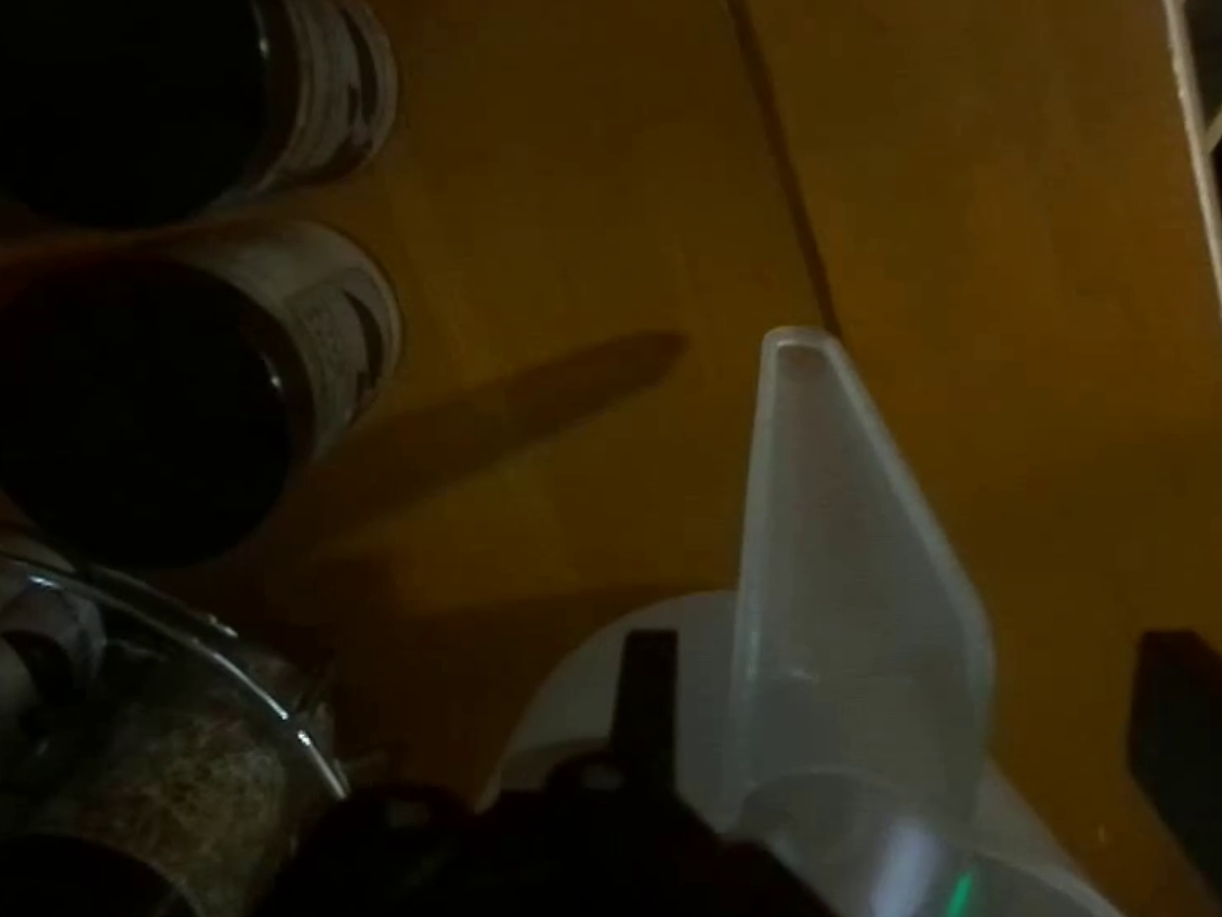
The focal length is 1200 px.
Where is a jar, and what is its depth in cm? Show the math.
Location: (184, 368)
Opposite edges: (160, 254), (227, 548)
Size in the image = sqrt((227 - 160)^2 + (548 - 254)^2) = 302 px
Real size ≈ 4.3 cm
Distance from the camera = focal length * real size / size in the image = 1200 * 4.3 / 302 = 17.1 cm
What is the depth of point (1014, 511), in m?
0.270
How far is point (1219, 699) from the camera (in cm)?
14.1
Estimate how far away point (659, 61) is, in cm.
23.7
